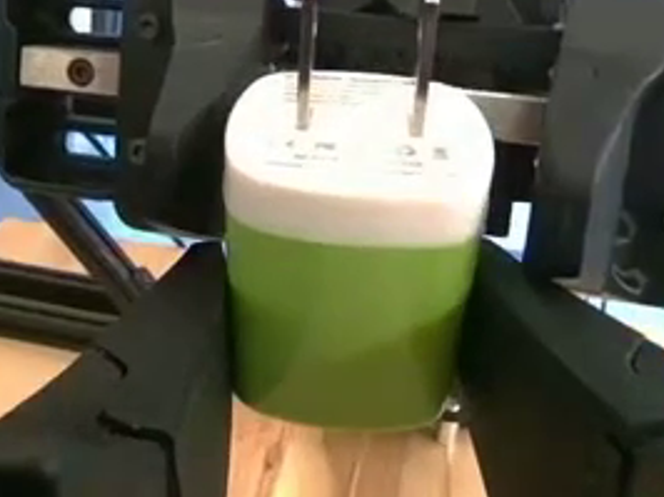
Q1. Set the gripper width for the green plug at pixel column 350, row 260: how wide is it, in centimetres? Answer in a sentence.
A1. The true width of the green plug at pixel column 350, row 260 is 2.8 centimetres.

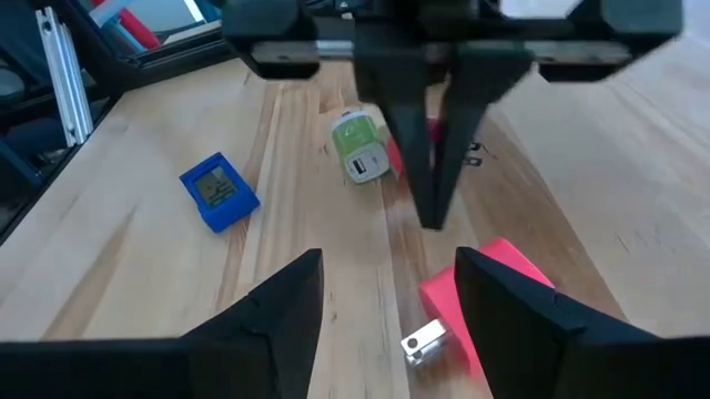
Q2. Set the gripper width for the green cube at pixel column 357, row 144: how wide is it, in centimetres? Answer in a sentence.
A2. The true width of the green cube at pixel column 357, row 144 is 2.6 centimetres.

